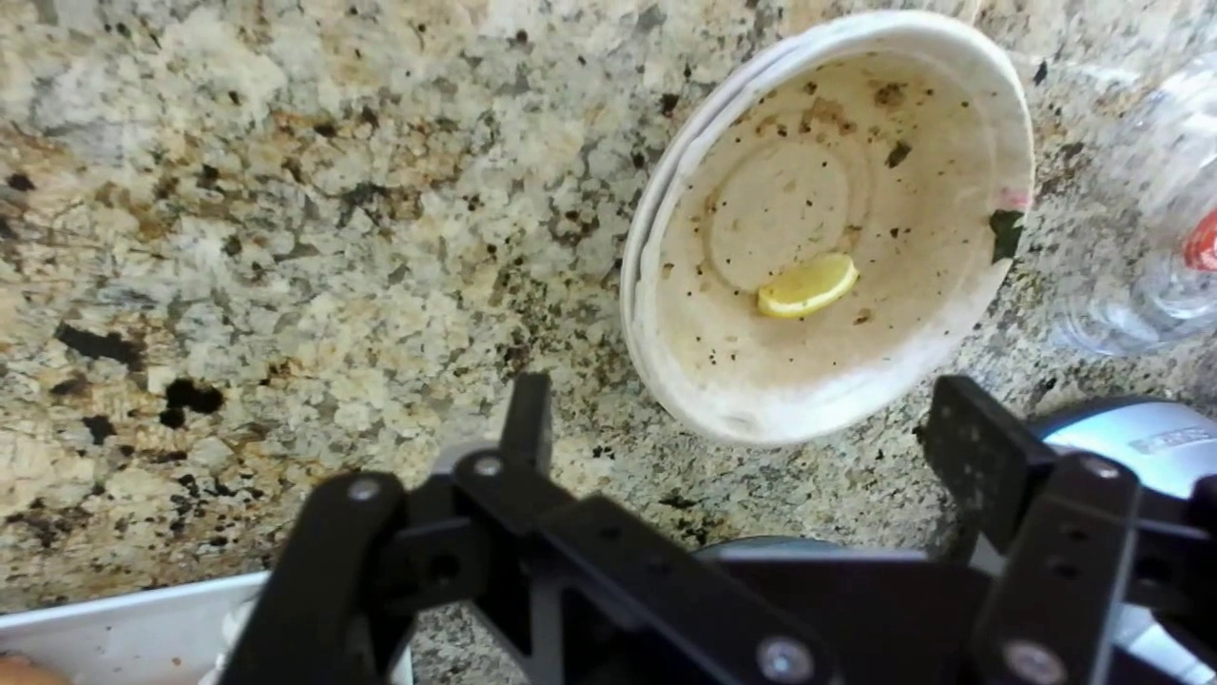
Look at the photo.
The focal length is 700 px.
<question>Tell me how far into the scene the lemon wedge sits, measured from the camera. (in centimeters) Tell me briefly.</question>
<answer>About 37.5 cm from the camera.</answer>
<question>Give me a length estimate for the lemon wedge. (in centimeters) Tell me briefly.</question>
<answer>Estimated 5.7 cm.</answer>
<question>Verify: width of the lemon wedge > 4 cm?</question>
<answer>no</answer>
